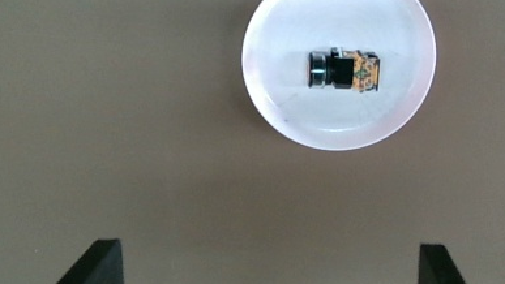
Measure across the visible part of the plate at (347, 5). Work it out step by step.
Actual size ≈ 18.6 cm
Edges: (242, 56), (435, 56)
Apparent size = 435 − 242 = 193 px
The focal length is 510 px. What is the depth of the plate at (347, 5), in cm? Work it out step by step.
Depth = focal length × actual size ÷ apparent size = 510 × 18.6 ÷ 193 = 49.2 cm
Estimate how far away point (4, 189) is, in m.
0.527
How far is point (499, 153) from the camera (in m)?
0.536
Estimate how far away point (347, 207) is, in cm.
54.7
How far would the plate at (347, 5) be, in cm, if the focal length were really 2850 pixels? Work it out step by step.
Depth = focal length × actual size ÷ apparent size = 2850 × 18.6 ÷ 193 = 274.7 cm
